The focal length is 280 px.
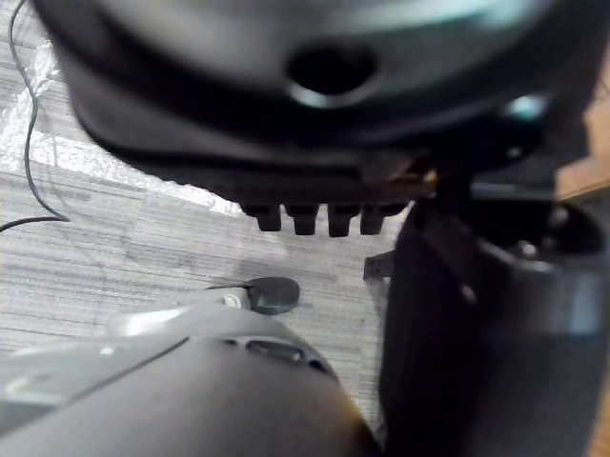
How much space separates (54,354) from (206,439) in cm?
14.1

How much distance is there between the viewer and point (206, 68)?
0.046 metres

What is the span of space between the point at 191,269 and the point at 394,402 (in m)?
0.565

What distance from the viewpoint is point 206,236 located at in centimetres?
57.2

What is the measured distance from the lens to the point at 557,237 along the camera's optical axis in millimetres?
63

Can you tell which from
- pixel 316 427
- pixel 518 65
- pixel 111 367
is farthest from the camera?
pixel 111 367

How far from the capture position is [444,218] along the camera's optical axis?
0.061 metres

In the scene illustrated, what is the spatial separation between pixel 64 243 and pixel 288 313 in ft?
1.420

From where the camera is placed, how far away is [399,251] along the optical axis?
0.069m

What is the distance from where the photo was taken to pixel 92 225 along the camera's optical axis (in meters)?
0.527

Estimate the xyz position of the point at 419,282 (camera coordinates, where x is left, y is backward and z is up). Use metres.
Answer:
(-0.022, -0.061, -0.008)

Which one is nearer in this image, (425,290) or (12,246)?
(425,290)

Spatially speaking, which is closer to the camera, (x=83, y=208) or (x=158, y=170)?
(x=158, y=170)

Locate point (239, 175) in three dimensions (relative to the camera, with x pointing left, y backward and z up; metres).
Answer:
(0.018, -0.063, 0.015)

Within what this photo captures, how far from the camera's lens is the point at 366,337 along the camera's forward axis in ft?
2.133

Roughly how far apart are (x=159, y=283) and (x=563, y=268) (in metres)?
0.609

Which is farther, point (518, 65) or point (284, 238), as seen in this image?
point (284, 238)

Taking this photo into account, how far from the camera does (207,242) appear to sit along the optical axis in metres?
0.571

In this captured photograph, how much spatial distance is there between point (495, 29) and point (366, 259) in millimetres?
623

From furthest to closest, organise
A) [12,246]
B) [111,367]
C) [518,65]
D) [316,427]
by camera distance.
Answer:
[12,246], [111,367], [316,427], [518,65]

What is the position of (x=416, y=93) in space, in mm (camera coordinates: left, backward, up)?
(-16, -47, 25)

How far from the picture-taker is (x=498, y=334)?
0.155 ft

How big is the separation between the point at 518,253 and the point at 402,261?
0.022 metres
